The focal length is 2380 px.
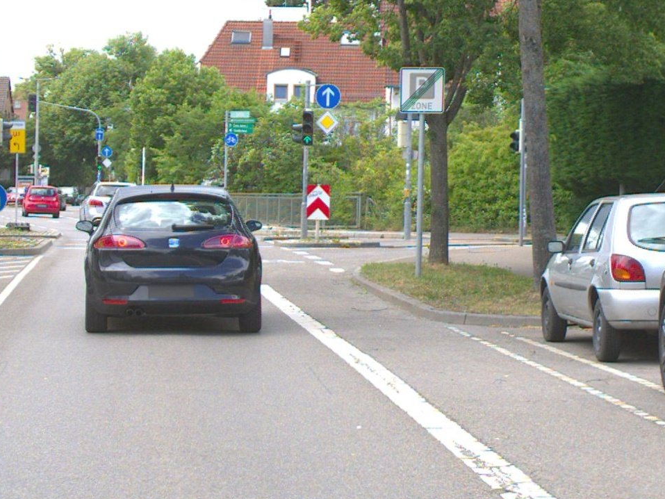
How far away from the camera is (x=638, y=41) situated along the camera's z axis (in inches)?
1278

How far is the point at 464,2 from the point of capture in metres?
29.5

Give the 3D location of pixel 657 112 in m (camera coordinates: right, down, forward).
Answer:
(4.81, -2.01, 35.43)

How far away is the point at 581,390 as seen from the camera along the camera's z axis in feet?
57.3

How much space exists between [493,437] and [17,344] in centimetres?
825

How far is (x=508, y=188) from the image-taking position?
6645cm

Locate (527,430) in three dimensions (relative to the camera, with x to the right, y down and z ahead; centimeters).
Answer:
(121, 111, 1482)

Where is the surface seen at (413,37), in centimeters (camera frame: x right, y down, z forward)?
(119, -310, 3498)

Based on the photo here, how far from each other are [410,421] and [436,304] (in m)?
11.8

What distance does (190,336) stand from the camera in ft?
75.9

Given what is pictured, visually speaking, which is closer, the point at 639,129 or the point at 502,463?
the point at 502,463

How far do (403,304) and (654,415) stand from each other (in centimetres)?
1318

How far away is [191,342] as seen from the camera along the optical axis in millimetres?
22085

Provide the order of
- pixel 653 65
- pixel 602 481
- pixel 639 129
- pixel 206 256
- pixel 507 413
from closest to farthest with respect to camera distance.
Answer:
pixel 602 481, pixel 507 413, pixel 206 256, pixel 653 65, pixel 639 129

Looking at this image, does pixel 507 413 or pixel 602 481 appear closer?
pixel 602 481

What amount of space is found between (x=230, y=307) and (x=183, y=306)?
45 centimetres

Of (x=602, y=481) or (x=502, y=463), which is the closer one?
(x=602, y=481)

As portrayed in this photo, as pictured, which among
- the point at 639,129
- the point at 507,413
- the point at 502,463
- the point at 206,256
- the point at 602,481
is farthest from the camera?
the point at 639,129

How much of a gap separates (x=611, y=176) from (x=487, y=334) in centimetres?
1465

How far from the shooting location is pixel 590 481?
12.3 meters

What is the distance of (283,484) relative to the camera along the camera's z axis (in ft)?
39.8

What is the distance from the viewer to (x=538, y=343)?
22335mm

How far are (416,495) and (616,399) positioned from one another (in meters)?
5.15
